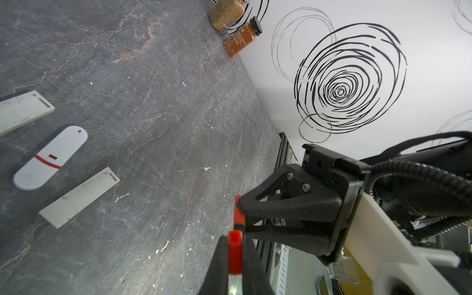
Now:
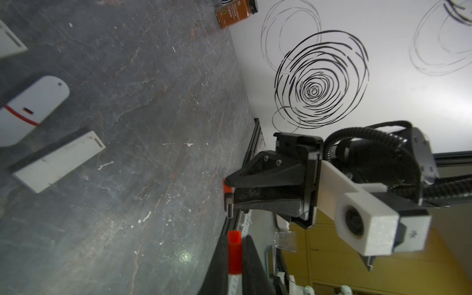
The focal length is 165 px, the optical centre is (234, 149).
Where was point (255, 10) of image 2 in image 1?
[259, 32]
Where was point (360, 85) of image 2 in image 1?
[397, 72]
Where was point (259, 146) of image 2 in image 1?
[289, 161]
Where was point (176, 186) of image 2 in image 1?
[195, 212]
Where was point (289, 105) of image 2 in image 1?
[315, 112]
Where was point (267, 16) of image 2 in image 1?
[274, 34]
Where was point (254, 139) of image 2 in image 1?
[281, 154]
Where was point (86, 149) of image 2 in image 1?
[102, 183]
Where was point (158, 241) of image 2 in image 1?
[179, 272]
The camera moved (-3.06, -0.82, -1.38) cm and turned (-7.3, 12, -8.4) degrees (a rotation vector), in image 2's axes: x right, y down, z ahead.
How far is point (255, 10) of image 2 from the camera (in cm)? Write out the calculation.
Match in image 1: (259, 32)
Lens distortion: small, but non-square pixels can throw off triangulation
Depth by eye ≈ 42.6 cm
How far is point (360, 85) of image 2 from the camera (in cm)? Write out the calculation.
Match in image 1: (397, 72)
Lens distortion: small, but non-square pixels can throw off triangulation
Depth by eye ≈ 57.9 cm
